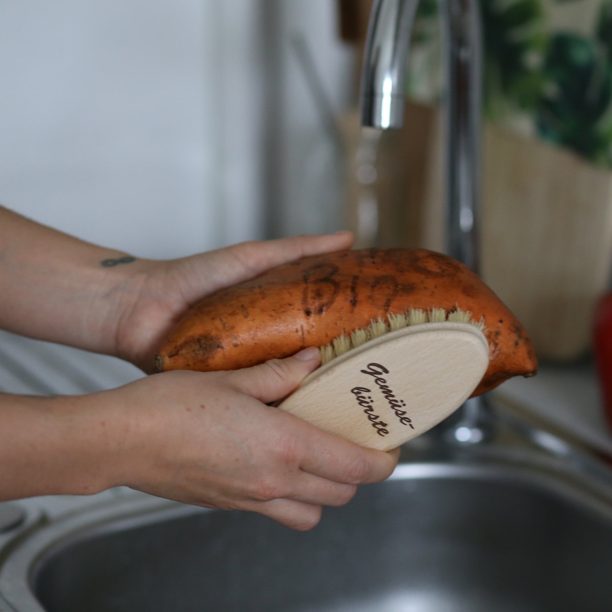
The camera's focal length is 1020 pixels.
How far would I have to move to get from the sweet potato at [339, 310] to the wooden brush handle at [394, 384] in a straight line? ~5.8 cm.
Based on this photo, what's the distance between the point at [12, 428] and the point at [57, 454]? ~2.5 cm.
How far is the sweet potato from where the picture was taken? ~57.0 cm.
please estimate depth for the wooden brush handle ~53.7 cm.
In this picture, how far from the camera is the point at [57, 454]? ~50.5 cm.
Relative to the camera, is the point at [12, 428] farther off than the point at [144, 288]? No.
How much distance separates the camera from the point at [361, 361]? ~52.7 cm.
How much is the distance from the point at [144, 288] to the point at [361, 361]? ~20.5 cm.
